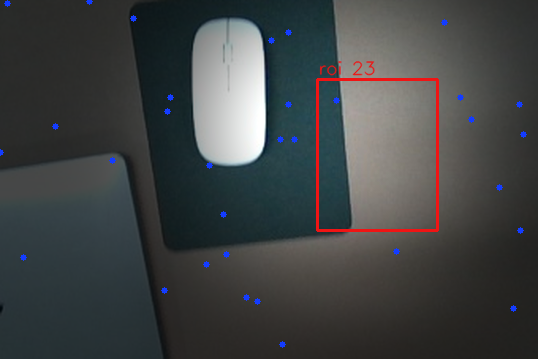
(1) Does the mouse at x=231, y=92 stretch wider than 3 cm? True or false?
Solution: True.
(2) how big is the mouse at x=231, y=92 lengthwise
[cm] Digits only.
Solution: 11.5
